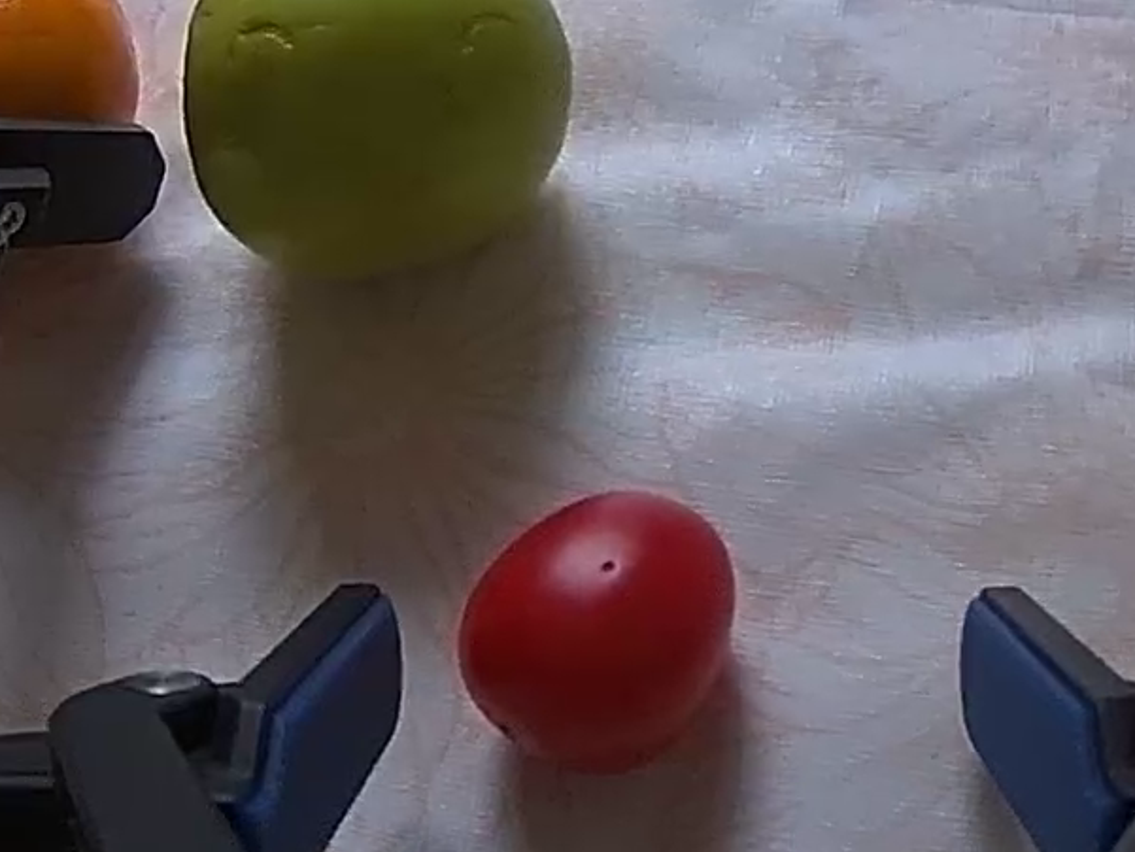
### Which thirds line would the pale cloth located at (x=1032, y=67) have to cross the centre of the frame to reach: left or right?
left

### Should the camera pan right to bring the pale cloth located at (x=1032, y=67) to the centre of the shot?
yes

